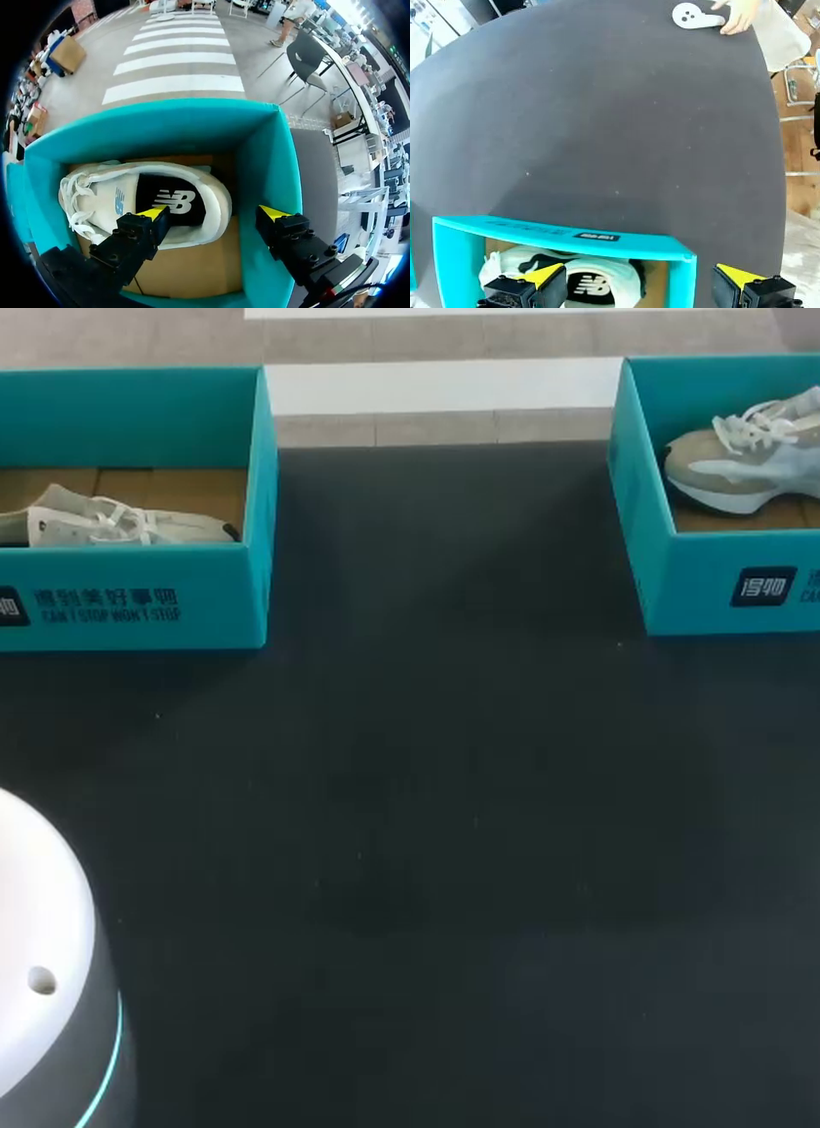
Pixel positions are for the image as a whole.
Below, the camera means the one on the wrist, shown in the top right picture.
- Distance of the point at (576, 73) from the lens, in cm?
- 40.6 cm
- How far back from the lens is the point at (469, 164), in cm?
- 38.7 cm
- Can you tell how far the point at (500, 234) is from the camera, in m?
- 0.197 m
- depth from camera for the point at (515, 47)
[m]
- 0.466 m
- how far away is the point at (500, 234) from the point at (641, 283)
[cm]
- 19.1 cm
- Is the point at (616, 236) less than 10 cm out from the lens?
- no
